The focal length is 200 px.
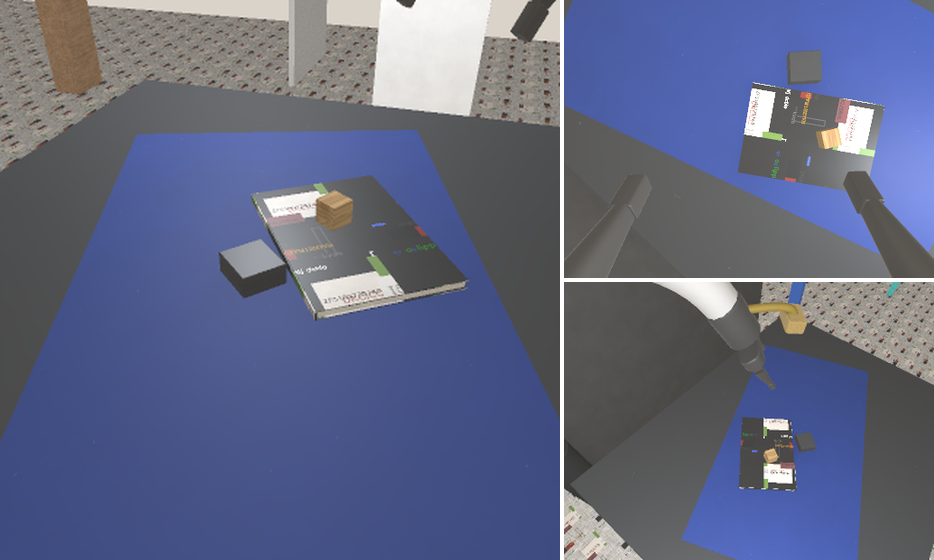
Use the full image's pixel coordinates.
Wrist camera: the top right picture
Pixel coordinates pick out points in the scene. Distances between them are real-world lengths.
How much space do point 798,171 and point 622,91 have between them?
0.302 meters

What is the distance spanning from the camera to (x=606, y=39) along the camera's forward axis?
0.322m

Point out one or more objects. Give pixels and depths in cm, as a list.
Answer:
- block (804,67): 29.6 cm
- cube (828,138): 28.7 cm
- book (794,138): 31.4 cm

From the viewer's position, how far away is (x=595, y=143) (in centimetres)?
33.2

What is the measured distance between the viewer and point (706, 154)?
1.074ft

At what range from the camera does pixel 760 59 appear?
0.318 m

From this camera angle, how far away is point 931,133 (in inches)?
12.49

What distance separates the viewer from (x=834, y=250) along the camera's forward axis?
0.331m

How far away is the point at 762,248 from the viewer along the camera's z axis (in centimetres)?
33.4

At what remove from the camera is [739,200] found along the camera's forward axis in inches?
13.02

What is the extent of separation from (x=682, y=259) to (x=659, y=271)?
0.678ft

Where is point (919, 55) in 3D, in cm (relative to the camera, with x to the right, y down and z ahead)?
(26.2, -12.8, 31.2)

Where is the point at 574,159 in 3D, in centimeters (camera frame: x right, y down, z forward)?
(-28.0, 3.3, 33.4)

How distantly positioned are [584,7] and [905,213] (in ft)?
1.963

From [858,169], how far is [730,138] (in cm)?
20.6
